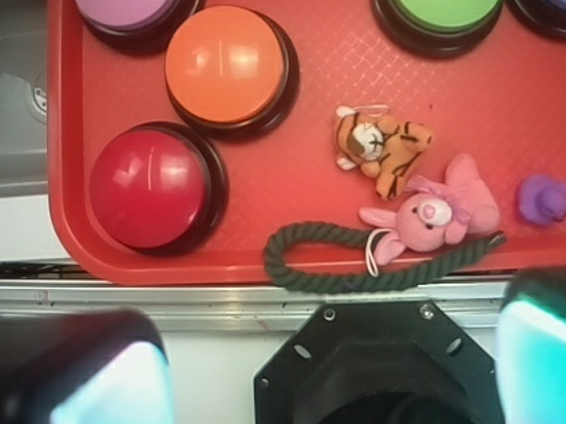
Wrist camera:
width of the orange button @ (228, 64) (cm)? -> 8.0 centimeters
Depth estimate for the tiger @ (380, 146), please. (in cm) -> 26.0 centimeters
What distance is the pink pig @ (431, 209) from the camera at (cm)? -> 26.1 centimeters
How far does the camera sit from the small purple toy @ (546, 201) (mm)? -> 274 millimeters
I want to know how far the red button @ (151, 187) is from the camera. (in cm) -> 25.6 centimeters
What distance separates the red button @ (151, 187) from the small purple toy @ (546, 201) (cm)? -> 24.0 centimeters
